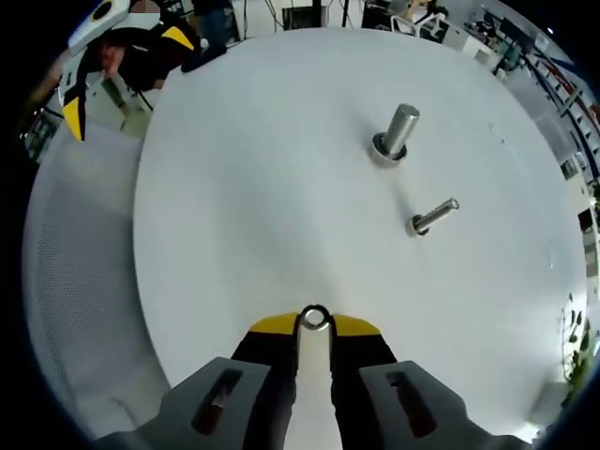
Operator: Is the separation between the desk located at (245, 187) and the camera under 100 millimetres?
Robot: no
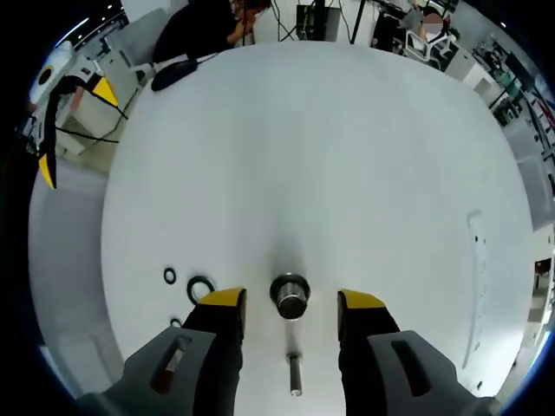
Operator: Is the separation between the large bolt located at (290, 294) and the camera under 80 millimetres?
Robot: no
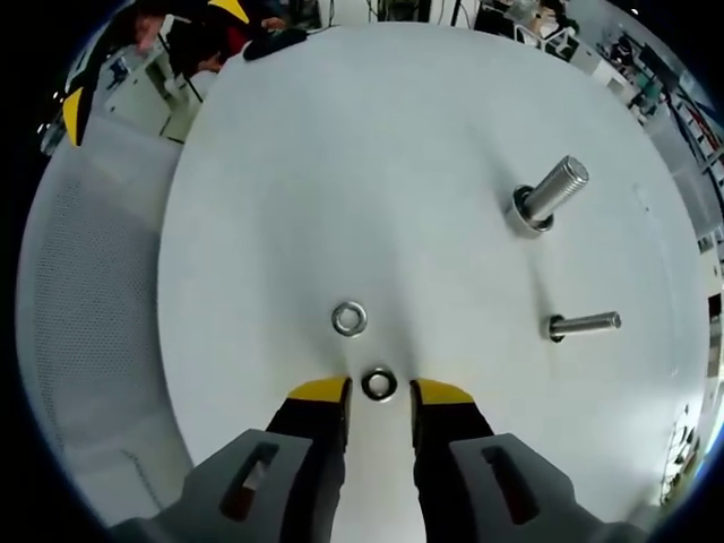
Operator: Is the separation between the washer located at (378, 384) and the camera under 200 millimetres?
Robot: yes
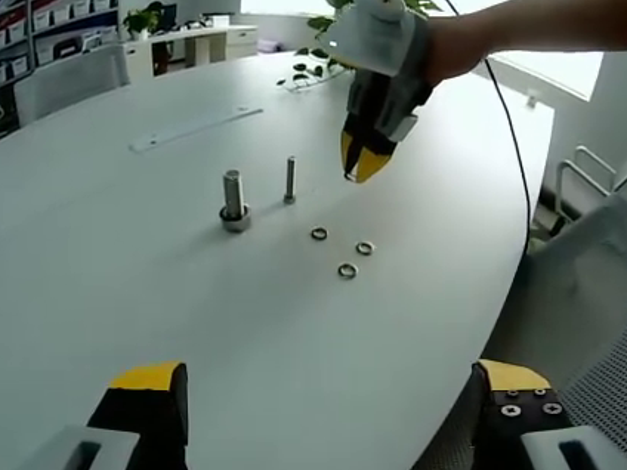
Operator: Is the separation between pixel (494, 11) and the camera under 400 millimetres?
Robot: yes
